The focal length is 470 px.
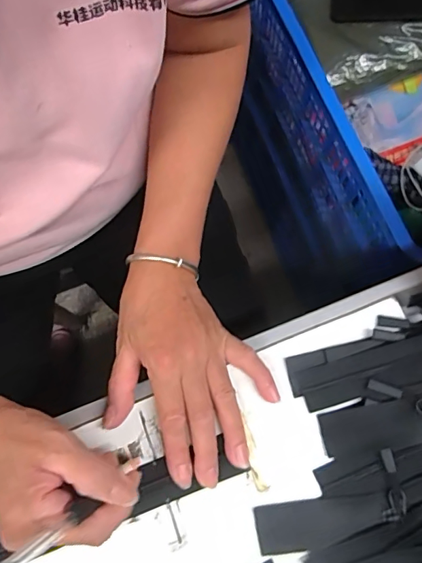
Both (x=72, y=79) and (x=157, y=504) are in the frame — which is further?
(x=157, y=504)

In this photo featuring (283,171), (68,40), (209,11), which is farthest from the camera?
(283,171)

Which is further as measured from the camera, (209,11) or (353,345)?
(353,345)

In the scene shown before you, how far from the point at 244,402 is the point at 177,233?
14.2 cm

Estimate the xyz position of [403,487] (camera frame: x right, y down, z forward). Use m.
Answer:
(0.135, 0.144, 0.338)

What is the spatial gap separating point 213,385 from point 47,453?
12.0 centimetres

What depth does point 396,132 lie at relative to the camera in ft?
2.476

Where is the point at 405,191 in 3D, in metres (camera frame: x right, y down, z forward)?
(0.309, -0.144, 0.738)

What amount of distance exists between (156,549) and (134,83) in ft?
1.043

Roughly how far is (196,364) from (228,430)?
2.09 inches

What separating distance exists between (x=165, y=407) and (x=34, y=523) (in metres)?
0.107

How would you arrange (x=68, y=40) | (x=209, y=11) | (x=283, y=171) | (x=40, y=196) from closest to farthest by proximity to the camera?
(x=68, y=40) → (x=209, y=11) → (x=40, y=196) → (x=283, y=171)

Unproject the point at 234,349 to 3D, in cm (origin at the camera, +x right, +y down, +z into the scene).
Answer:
(1.8, 5.2, 36.4)

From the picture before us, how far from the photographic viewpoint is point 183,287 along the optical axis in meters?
0.372

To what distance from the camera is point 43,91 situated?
0.878ft

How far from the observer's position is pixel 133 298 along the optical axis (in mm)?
363

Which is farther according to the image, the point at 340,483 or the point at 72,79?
the point at 340,483

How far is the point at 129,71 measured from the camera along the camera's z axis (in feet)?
0.908

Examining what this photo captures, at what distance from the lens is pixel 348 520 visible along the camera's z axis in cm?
34.0

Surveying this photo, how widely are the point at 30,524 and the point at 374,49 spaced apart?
2.549 feet

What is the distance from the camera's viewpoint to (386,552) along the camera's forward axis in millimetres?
330

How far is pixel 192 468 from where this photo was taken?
0.345 m

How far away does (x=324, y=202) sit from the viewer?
774mm
